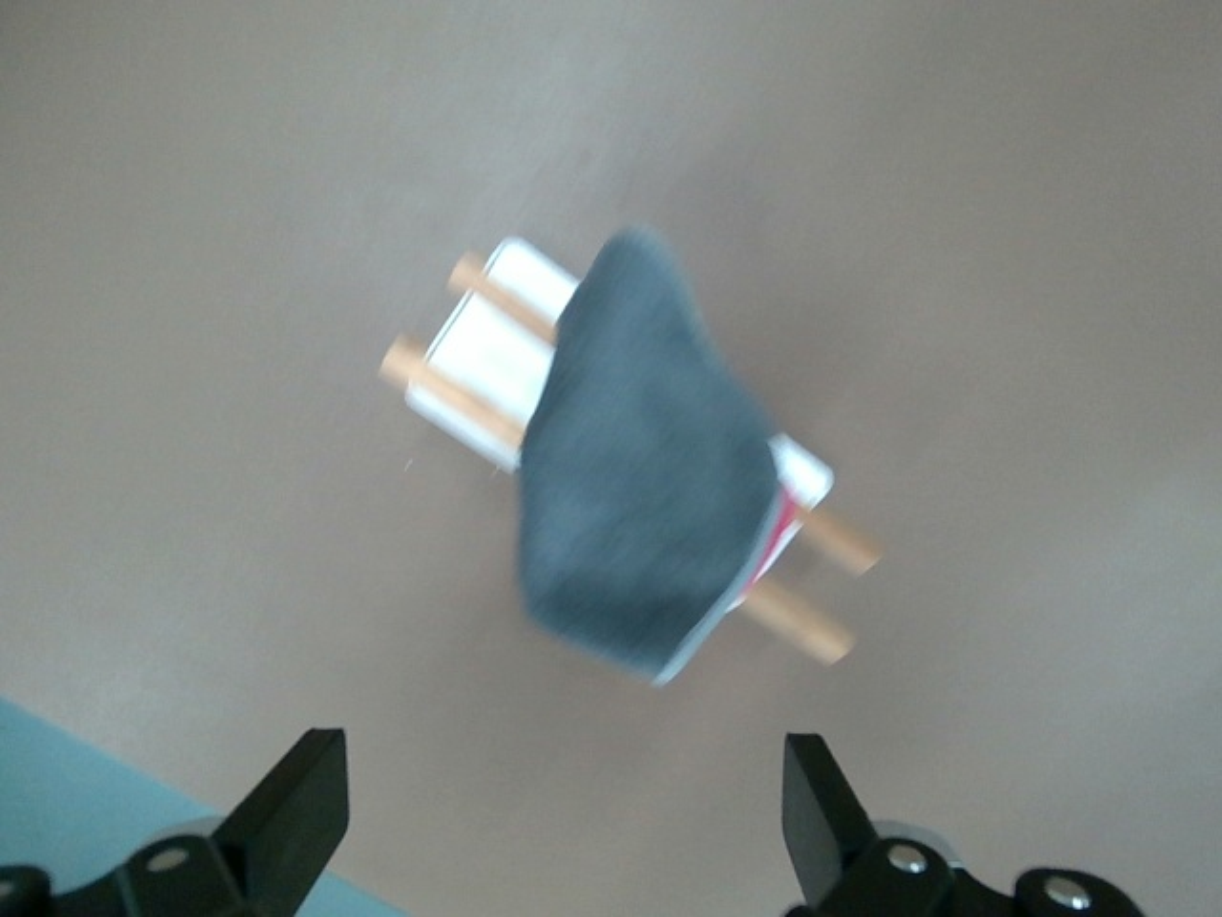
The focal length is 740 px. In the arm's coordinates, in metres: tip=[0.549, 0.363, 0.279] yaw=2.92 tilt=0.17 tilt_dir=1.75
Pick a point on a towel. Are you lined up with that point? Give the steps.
Towel: at (640, 480)
Where the gripper would land: (568, 550)
Gap right in the picture ≈ 0.030 m
Gap up in the picture ≈ 0.022 m
Picture right, in the arm's axes = (cos(yaw), sin(yaw)) = (cos(2.92), sin(2.92)) = (-0.976, 0.220)
Picture up, in the arm's axes = (-sin(yaw), cos(yaw)) = (-0.220, -0.976)
Move = gap right * picture right + gap up * picture up = 0.030 * (-0.976, 0.220) + 0.022 * (-0.220, -0.976) = (-0.034, -0.015) m
New position = tip + move = (0.549, 0.363) + (-0.034, -0.015) = (0.515, 0.348) m
Length of the move = sqrt((-0.034)^2 + (-0.015)^2) = 0.037 m
Lined up (within 0.02 m)? 0.037 >= 0.02, so no
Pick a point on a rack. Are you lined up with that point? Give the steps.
Rack: at (480, 342)
Where the gripper would land: (568, 550)
Gap right in the picture ≈ -0.046 m
Gap up in the picture ≈ 0.069 m
Picture right, in the arm's axes = (cos(yaw), sin(yaw)) = (cos(2.92), sin(2.92)) = (-0.976, 0.220)
Picture up, in the arm's axes = (-sin(yaw), cos(yaw)) = (-0.220, -0.976)
Move = gap right * picture right + gap up * picture up = -0.046 * (-0.976, 0.220) + 0.069 * (-0.220, -0.976) = (0.030, -0.077) m
New position = tip + move = (0.549, 0.363) + (0.030, -0.077) = (0.579, 0.286) m
Length of the move = sqrt(0.030^2 + (-0.077)^2) = 0.083 m
Lined up (within 0.02 m)? 0.083 >= 0.02, so no
